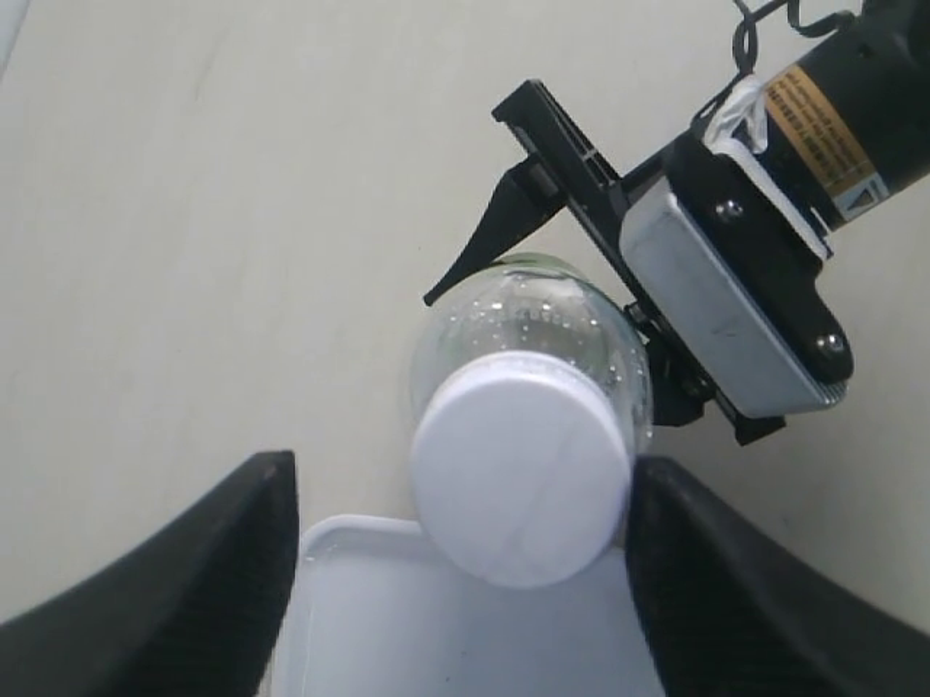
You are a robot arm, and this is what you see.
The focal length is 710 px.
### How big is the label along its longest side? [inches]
2.1

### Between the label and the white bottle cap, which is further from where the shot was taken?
label

